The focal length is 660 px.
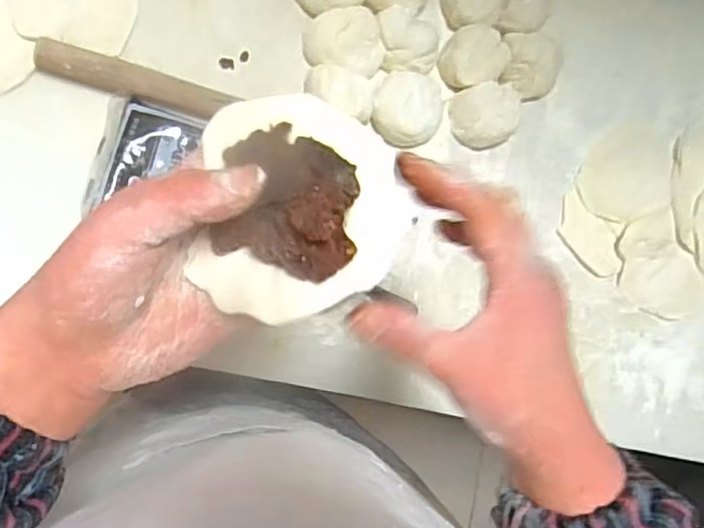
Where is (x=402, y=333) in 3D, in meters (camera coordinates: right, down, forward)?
(0.019, 0.029, 0.276)

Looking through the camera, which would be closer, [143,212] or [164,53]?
[143,212]

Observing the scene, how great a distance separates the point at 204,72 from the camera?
0.517 meters

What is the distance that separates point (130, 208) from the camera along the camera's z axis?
0.221 metres

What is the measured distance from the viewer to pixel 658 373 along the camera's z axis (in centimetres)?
62.9

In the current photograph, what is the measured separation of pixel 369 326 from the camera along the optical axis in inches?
10.73

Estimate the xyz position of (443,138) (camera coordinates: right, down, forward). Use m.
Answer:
(0.073, -0.106, 0.577)

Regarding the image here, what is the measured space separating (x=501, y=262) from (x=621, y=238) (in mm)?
357

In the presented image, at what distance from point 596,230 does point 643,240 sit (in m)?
0.042

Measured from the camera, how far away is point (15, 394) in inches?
9.47

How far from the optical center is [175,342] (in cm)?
26.3

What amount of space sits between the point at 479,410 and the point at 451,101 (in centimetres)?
34.9

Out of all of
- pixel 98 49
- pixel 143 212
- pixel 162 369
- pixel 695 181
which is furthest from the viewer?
pixel 695 181

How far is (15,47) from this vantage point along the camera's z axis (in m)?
0.471

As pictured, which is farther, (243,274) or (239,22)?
(239,22)

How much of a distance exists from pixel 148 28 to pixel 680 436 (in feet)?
1.880

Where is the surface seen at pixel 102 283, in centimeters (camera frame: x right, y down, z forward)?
(-9.1, 0.7, 22.6)

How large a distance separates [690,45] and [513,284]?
0.464 m

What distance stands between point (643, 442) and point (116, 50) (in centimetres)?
56.2

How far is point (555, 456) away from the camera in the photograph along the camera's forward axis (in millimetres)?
292

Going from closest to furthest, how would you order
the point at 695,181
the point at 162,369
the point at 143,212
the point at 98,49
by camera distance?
the point at 143,212, the point at 162,369, the point at 98,49, the point at 695,181

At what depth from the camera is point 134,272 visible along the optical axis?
0.230m

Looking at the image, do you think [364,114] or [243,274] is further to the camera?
[364,114]
